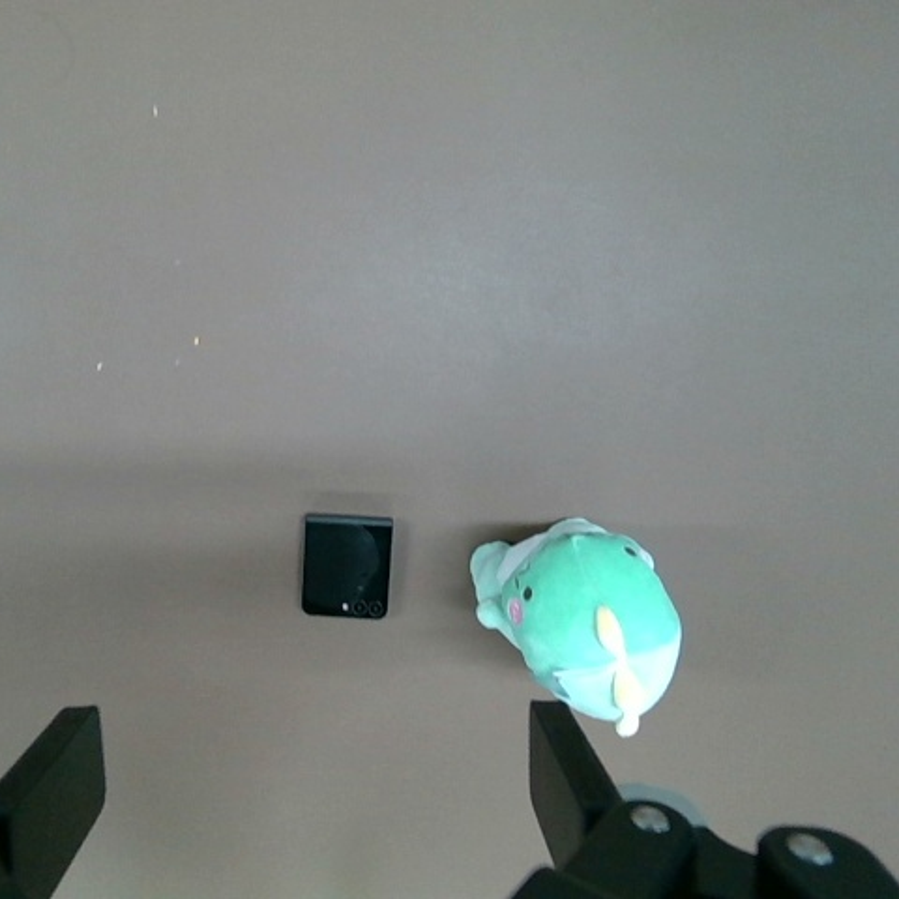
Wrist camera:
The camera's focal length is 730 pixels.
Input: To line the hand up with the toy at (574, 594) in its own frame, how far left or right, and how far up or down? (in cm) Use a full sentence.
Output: To center the toy at (574, 594) on the tool axis, the gripper moves 13.5 centimetres right and 5.2 centimetres down.
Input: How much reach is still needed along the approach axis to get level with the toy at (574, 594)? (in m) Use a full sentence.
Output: Along where the gripper points, the separation between its tips and the toy at (574, 594) is 0.249 metres.
